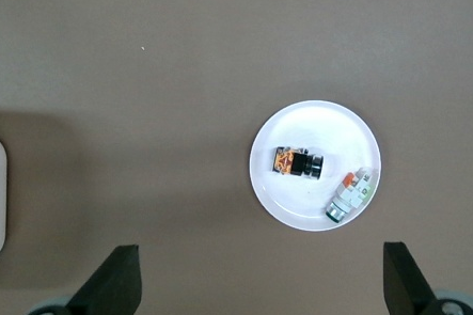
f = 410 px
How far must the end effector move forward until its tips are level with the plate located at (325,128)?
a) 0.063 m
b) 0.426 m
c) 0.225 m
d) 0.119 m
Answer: b
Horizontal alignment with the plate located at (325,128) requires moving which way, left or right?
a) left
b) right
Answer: b
